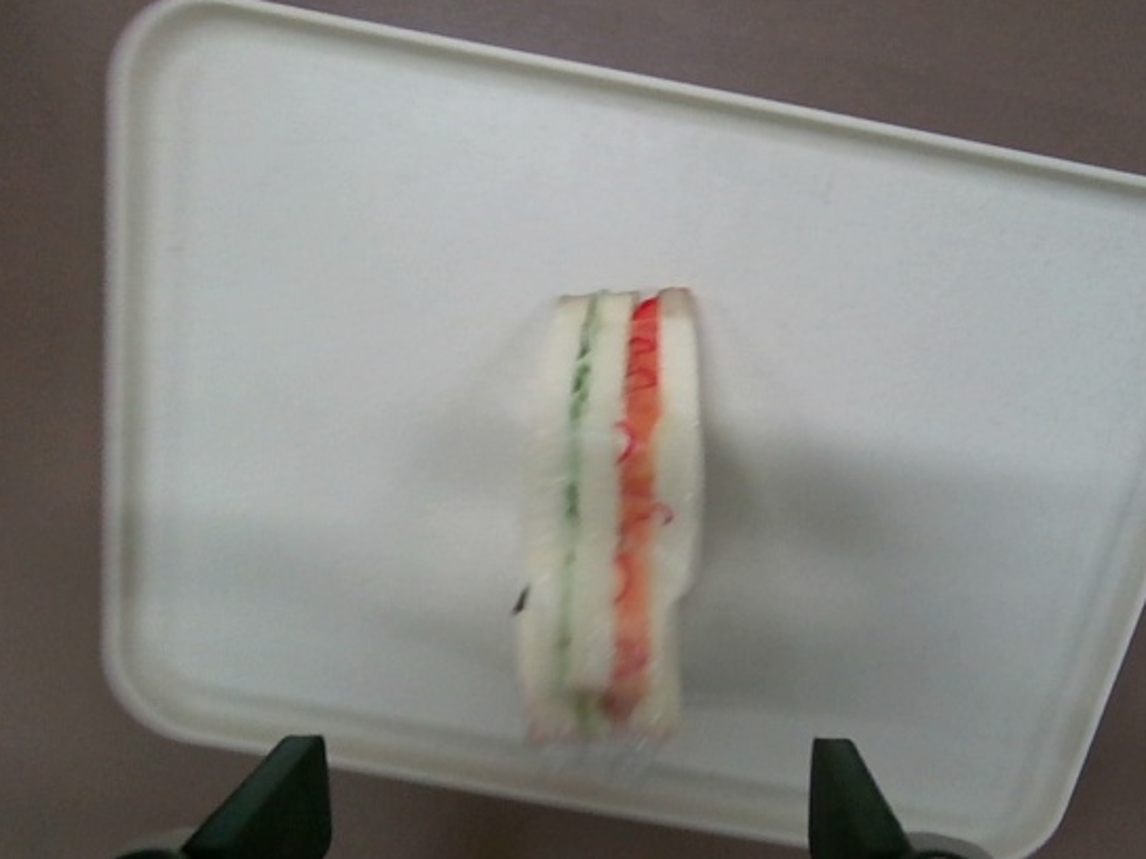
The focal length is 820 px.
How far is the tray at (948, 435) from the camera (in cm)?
30.7
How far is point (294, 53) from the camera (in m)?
0.264
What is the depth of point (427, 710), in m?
0.327
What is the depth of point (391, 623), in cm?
31.7
